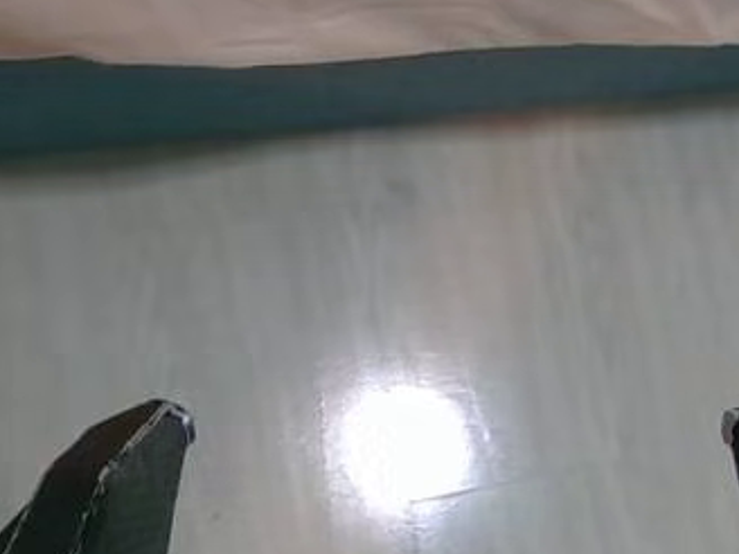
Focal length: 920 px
How much distance separates the camera from the pale wood floor near (420,318)?
[A] 144.3 centimeters
[B] 70.1 centimeters
[C] 206.9 centimeters
[D] 100.6 centimeters
=> [B] 70.1 centimeters
I need to know: is the point at (21,32) over 22 centimeters from the camera?
[A] No
[B] Yes
=> [B] Yes
From the viewpoint of this shot, is the point at (539,377) under 100 centimeters away?
[A] Yes
[B] No
=> [A] Yes
